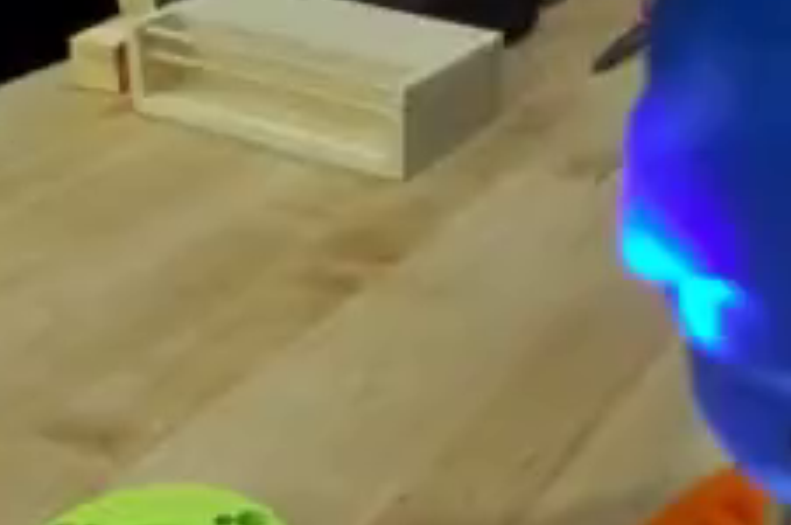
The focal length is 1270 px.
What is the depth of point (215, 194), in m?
0.65
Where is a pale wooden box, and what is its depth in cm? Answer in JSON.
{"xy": [358, 85], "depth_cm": 68.2}
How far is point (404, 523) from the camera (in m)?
0.44
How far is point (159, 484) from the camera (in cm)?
42.0
